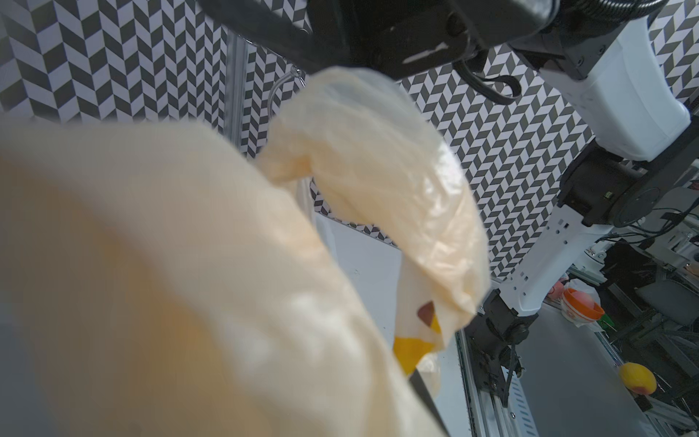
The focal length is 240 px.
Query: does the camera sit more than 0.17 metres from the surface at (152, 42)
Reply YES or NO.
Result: YES.
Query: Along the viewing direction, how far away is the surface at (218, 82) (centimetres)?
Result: 56.5 centimetres.
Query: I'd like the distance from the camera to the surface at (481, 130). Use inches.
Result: 23.5 inches.
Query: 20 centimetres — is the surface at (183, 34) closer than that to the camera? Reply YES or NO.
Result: NO.
